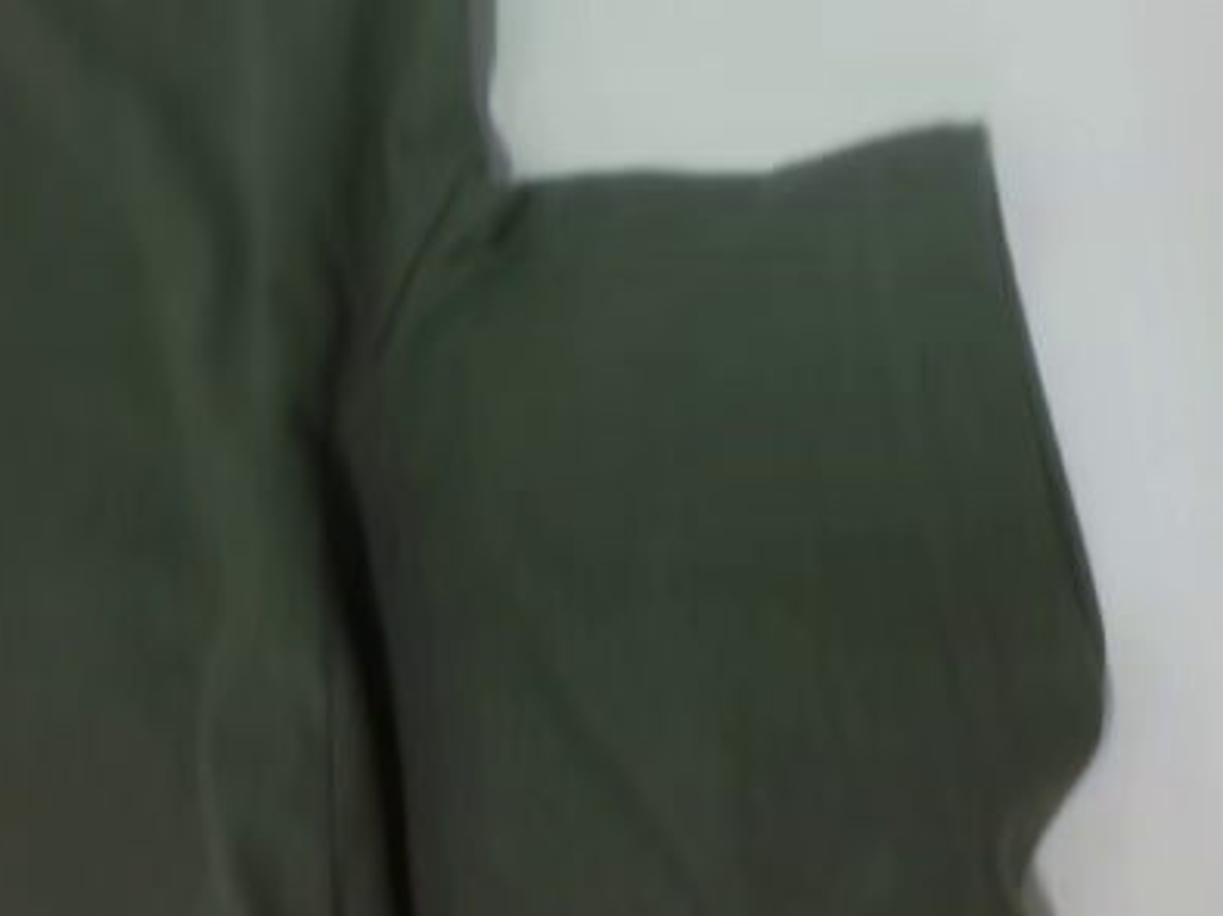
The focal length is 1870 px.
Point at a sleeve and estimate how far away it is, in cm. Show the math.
Location: (743, 613)
Opposite edges: (396, 689), (1091, 593)
Apparent size = √((1091 − 396)² + (689 − 593)²) = 702 px
True size ≈ 10.9 cm
Depth = focal length × true size ÷ apparent size = 1870 × 10.9 ÷ 702 = 29.0 cm
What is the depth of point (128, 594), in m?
0.328
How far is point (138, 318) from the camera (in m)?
0.347
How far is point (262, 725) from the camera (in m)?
0.308
